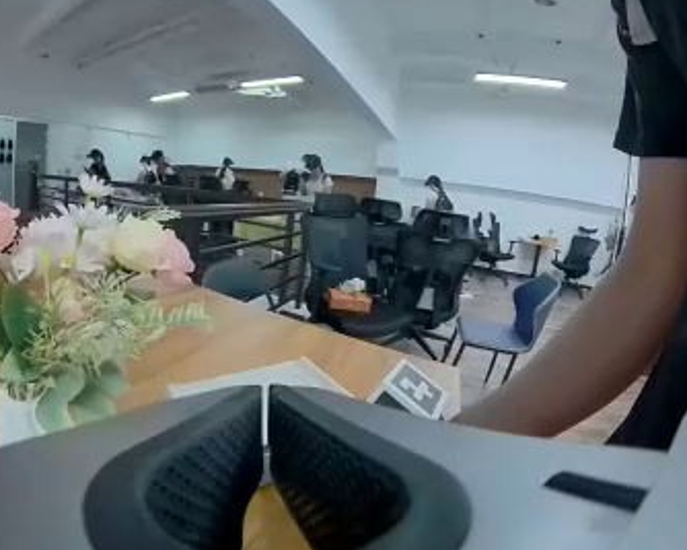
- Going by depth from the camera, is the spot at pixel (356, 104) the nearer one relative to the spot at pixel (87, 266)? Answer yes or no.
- No
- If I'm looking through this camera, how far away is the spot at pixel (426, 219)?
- Around 205 cm.
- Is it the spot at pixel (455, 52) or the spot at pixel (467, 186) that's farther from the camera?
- My answer is the spot at pixel (467, 186).
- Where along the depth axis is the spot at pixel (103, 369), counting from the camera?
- Roughly 15 cm from the viewpoint.
